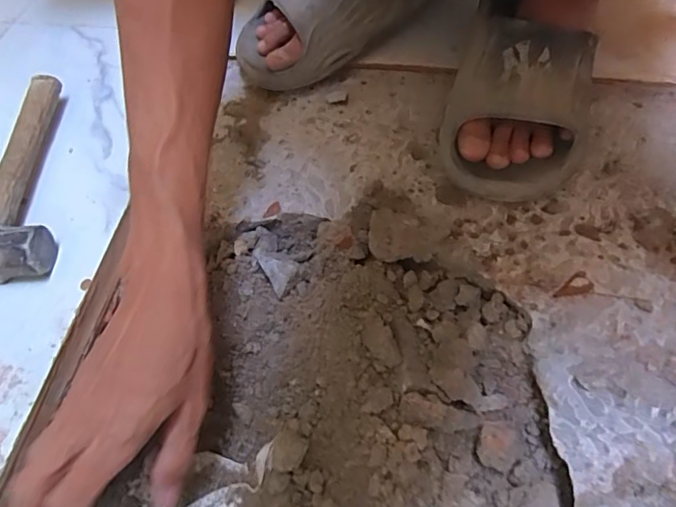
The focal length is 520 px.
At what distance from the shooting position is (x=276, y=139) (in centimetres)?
52.4

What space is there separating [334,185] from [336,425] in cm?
21.3

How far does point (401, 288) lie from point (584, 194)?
18.9 cm

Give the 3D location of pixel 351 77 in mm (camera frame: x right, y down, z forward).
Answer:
(14, -195, 564)

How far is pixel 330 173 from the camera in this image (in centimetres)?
49.8

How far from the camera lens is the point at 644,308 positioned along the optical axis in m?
0.42

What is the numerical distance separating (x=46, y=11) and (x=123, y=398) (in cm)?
53.8

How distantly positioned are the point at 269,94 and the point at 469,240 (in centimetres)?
26.8

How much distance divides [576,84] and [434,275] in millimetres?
216

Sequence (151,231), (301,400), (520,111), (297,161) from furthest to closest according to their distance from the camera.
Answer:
(297,161)
(520,111)
(301,400)
(151,231)

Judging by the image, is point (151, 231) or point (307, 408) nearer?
point (151, 231)

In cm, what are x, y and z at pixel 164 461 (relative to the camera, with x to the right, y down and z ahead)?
(-11.3, 13.3, 34.4)

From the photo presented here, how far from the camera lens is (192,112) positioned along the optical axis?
33.8 centimetres

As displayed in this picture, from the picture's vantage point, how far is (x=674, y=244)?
1.474ft

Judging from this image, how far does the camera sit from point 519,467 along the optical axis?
0.39 metres

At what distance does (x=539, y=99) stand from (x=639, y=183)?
11.8 centimetres

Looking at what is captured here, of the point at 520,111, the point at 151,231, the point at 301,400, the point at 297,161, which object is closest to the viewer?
the point at 151,231

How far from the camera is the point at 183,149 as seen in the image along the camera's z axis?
336 millimetres

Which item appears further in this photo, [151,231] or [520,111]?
[520,111]

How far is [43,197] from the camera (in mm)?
455

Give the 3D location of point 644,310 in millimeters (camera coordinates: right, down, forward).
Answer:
(234, 42, 420)

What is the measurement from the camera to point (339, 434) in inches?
15.58

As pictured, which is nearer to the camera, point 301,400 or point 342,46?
point 301,400
